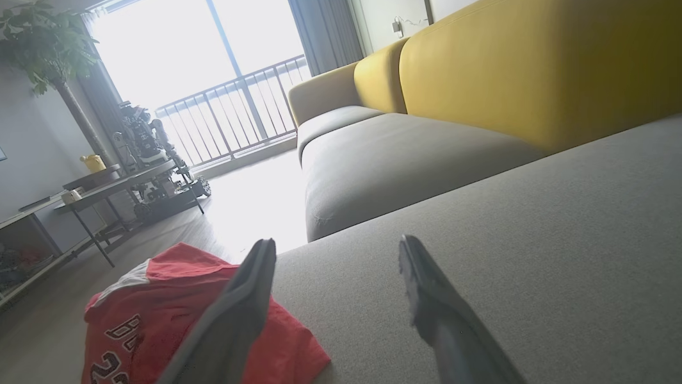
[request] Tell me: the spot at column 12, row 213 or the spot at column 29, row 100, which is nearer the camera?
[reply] the spot at column 12, row 213
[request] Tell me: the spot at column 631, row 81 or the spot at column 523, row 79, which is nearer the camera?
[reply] the spot at column 631, row 81
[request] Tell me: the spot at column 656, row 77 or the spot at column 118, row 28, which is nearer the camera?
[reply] the spot at column 656, row 77
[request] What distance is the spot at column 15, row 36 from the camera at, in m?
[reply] 2.43 m
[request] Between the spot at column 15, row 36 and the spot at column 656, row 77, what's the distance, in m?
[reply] 3.86 m
